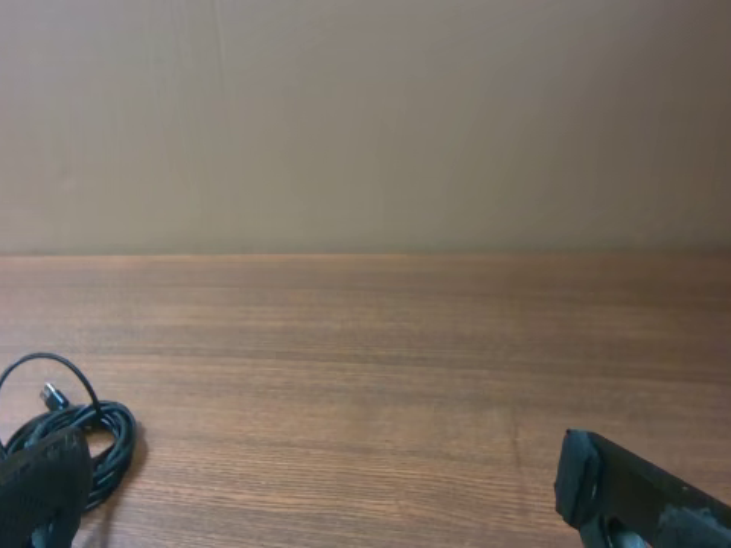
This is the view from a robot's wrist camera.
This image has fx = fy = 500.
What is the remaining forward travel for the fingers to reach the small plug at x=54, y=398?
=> 24.3 cm
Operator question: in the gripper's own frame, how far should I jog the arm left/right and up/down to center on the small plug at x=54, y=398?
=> 22.5 cm left, 18.4 cm down
